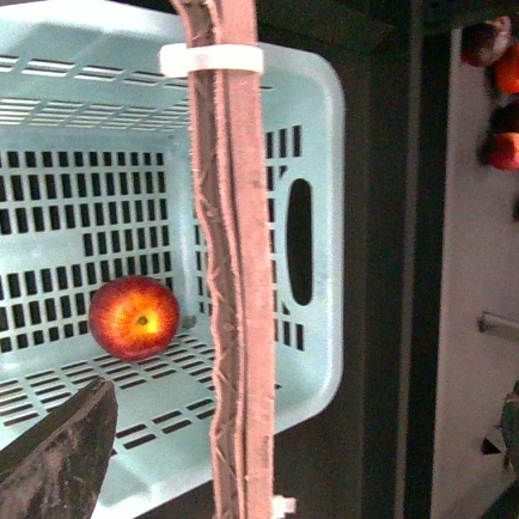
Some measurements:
Along the tool's pointing axis, how far past the tip is the red apple at column 135, row 319? Answer in cm.
27.6 centimeters

I need to center on the red apple at column 135, row 319. Shift left or right?
left

